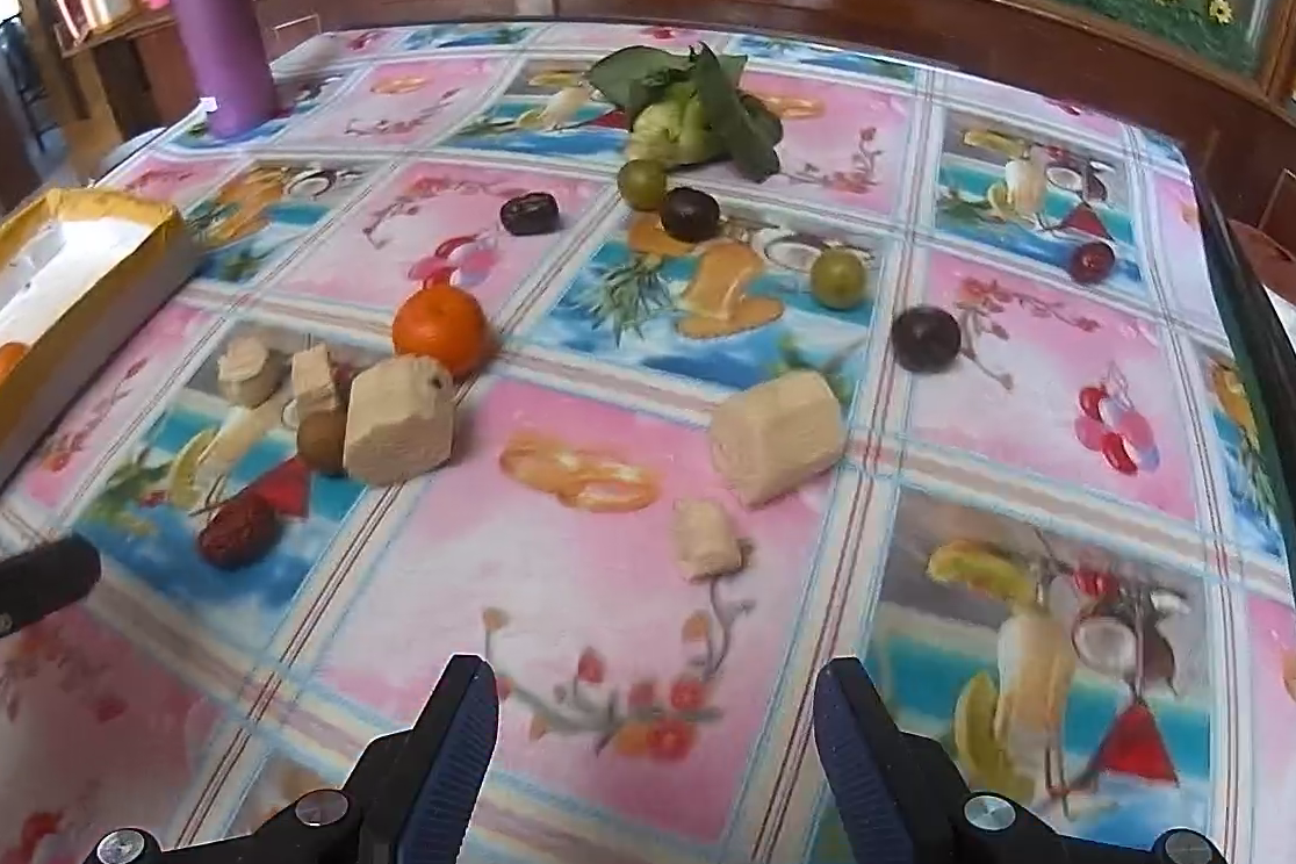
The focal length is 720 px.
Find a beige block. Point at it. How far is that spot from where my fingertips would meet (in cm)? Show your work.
Where the fingertips would meet: pixel (653, 683), depth ≈ 12.9 cm
Beige block: pixel (778, 431), depth ≈ 20.3 cm
Forward = object depth - fingertip depth = 20.3 - 12.9 = 7.4 cm
Right of the fingertips ≈ 3.7 cm
Down from the fingertips ≈ -5.2 cm
Distance = √(forward² + right² + down²) = √(7.4² + 3.7² + (-5.2)²) = 9.8 cm
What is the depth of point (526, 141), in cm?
38.1
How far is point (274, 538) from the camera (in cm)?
21.6
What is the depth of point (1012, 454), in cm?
23.1
